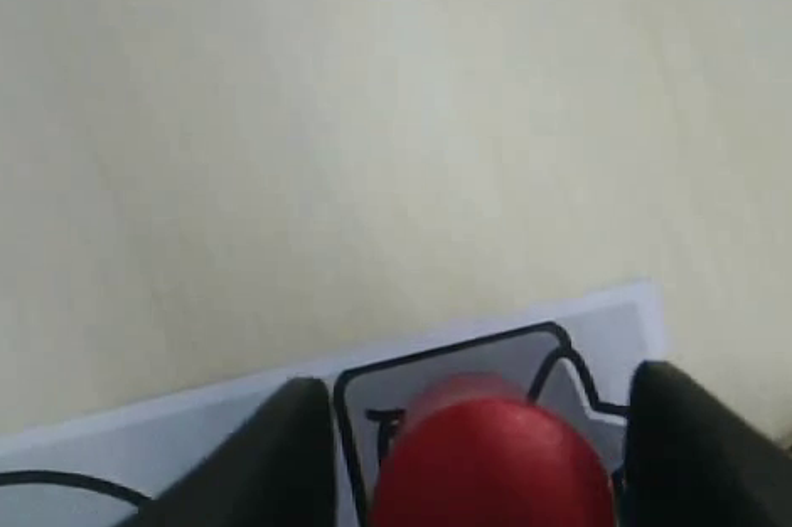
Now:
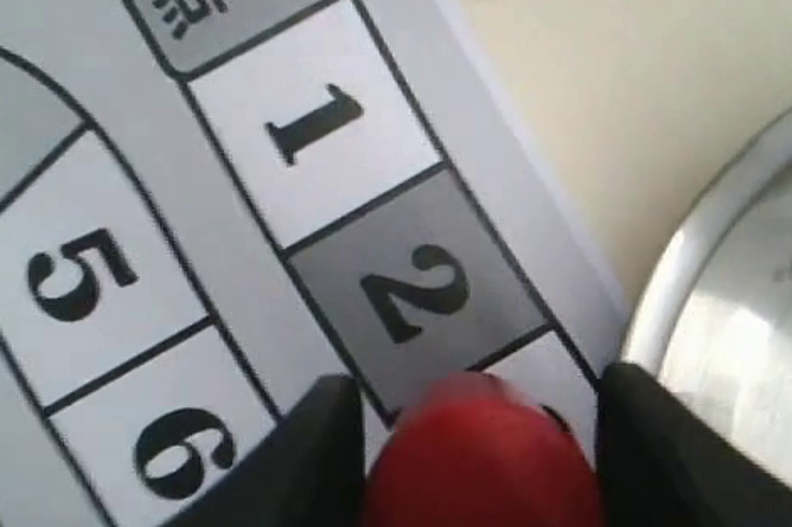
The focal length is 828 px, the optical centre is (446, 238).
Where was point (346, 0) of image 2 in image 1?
out of view
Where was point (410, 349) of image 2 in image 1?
out of view
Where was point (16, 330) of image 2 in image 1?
out of view
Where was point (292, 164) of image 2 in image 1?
out of view
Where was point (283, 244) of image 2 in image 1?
out of view
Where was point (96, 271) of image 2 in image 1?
out of view
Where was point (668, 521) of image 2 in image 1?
on the gripper
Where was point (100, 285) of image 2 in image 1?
out of view
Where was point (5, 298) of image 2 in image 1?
out of view
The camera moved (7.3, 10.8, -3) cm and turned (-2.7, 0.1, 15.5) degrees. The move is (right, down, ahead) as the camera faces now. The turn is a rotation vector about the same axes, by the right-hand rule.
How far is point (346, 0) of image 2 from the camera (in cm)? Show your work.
Same point in image 1: out of view, so can't triangulate
Depth ≈ 19.9 cm
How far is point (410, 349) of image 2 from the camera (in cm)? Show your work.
Same point in image 1: out of view, so can't triangulate
Depth ≈ 19.6 cm
